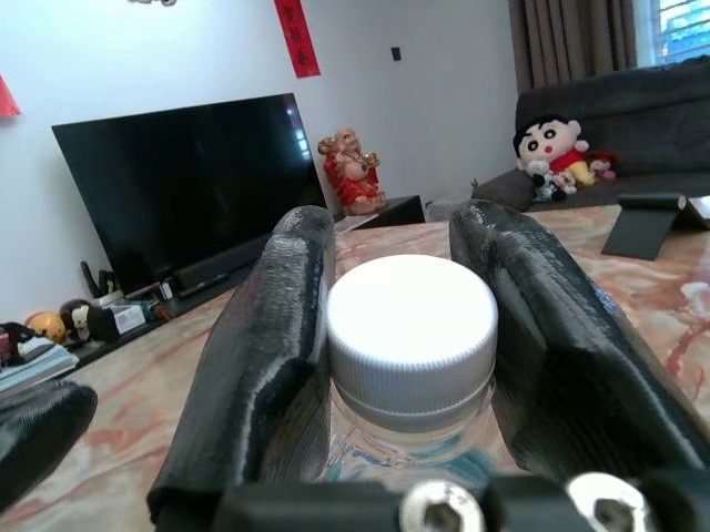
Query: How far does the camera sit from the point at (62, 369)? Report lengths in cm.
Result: 118.1 cm.
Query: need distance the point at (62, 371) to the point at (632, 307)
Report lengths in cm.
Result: 131.0 cm.
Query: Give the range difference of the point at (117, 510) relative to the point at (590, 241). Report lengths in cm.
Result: -25.6 cm.
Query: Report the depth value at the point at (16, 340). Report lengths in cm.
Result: 125.7 cm.
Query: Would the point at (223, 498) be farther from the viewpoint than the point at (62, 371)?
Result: No.
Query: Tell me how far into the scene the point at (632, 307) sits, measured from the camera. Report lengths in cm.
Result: 41.8 cm.
